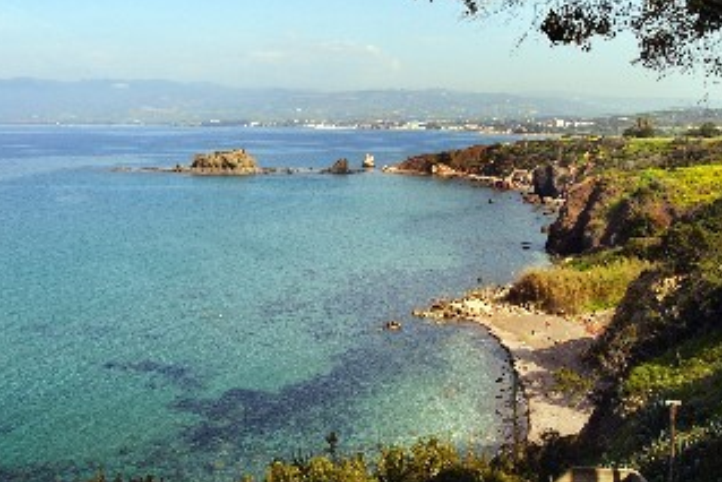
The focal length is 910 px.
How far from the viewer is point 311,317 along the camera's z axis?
58.1m

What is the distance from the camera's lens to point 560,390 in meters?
42.9

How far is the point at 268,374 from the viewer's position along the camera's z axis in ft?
150

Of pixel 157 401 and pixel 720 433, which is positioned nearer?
pixel 720 433

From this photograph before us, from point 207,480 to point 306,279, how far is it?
39384 millimetres

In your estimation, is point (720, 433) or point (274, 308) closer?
point (720, 433)

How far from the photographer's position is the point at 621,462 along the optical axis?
26092 mm

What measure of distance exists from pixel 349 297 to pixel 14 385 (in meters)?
27.4

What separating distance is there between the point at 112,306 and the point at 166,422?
2342 centimetres

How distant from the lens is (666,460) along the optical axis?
23.6m

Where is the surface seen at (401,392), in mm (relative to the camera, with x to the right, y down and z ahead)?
(1776, 7071, 42972)

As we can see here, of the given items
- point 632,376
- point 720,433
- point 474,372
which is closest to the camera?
point 720,433

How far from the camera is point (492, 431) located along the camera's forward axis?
1495 inches

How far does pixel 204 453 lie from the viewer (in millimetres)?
34694

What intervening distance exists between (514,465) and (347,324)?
29.6m

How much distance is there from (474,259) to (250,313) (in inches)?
1081

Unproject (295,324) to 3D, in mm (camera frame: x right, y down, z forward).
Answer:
(-4201, 5173, 56250)

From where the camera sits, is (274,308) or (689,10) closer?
(689,10)

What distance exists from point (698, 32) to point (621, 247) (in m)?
52.7

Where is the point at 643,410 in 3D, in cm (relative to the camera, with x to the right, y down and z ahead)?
(901, 546, 3042)

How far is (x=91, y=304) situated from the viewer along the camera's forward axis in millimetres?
60185

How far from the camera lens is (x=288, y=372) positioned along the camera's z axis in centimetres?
4605

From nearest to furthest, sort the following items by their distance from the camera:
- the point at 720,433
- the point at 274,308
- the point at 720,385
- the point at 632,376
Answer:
the point at 720,433 → the point at 720,385 → the point at 632,376 → the point at 274,308
